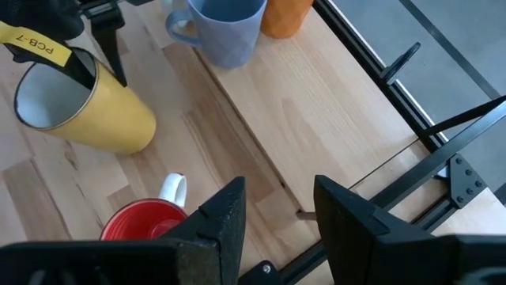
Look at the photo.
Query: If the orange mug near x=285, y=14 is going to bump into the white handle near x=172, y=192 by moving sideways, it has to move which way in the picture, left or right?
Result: Left
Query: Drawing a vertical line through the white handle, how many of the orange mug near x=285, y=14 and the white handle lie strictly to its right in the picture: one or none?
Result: One
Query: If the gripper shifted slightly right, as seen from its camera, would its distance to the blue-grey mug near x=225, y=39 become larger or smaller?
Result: Larger
